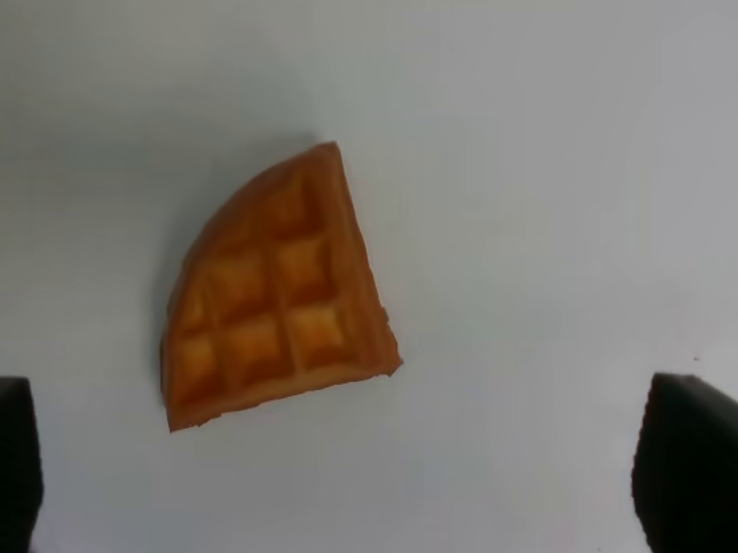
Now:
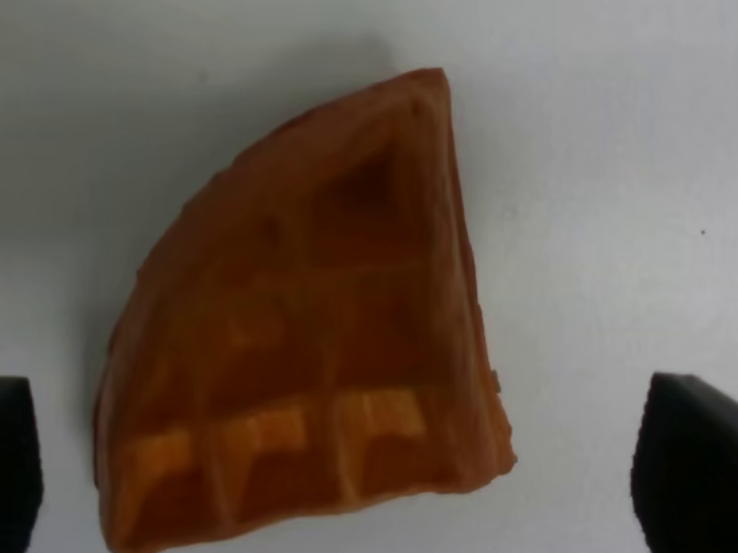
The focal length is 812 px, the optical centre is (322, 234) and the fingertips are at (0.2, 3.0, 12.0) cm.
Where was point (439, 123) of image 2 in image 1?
[332, 166]
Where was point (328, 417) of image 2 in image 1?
[284, 324]
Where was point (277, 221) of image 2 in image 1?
[248, 218]
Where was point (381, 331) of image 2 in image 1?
[310, 276]
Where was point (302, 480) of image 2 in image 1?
[274, 364]
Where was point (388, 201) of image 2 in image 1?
[306, 206]
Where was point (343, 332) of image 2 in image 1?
[289, 277]
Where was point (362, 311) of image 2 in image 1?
[298, 265]
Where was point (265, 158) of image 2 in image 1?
[243, 190]
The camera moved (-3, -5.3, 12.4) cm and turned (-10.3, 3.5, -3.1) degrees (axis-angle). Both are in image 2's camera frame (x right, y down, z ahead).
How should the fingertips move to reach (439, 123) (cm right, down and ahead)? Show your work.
In image 1: (332, 166)
Lens distortion: small
Corrected for the turn = (332, 166) rotated by (10.3, -3.5, 3.1) degrees = (290, 14)
Shift in x = 290 - 439 = -149 px
Pixels from centre = 290 - 322 = -32 px
Depth = (focal length × move right - pixels from centre × move ahead) / shift = (812 × (-3) - (-32) × 12.4) / (-149) = (-2436 - (-396.8)) / (-149) = -2039.2 / (-149) = 13.7 cm
Right of the camera = (x - centre x) × depth / focal length = (439 - 322) × 13.7 / 812 = 2.0 cm
Down from the camera = (y - centre y) × depth / focal length = (123 - 234) × 13.7 / 812 = -1.9 cm
From the fingertips = (right, down, depth) - fingertips = (2.0, -1.9, 13.7) - (0.2, 3.0, 12.0) = (1.8, -4.9, 1.7) cm
If I closed now, would that point be between the fingertips? no
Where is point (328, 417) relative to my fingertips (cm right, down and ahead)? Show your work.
In image 1: (284, 324)
Lens distortion: small
Corrected for the turn = (284, 324) rotated by (10.3, -3.5, 3.1) degrees = (233, 174)
Shift in y = 174 - 417 = -243 px
Pixels from centre = 174 - 234 = -60 px
Depth = (focal length × move down - pixels from centre × move ahead) / shift = (812 × (-5.3) - (-60) × 12.4) / (-243) = (-4303.6 - (-744)) / (-243) = -3559.6 / (-243) = 14.6 cm
Right of the camera = (x - centre x) × depth / focal length = (328 - 322) × 14.6 / 812 = 0.1 cm
Down from the camera = (y - centre y) × depth / focal length = (417 - 234) × 14.6 / 812 = 3.3 cm
From the fingertips = (right, down, depth) - fingertips = (0.1, 3.3, 14.6) - (0.2, 3.0, 12.0) = (-0.1, 0.3, 2.6) cm
If I closed now, would that point be between the fingertips? no
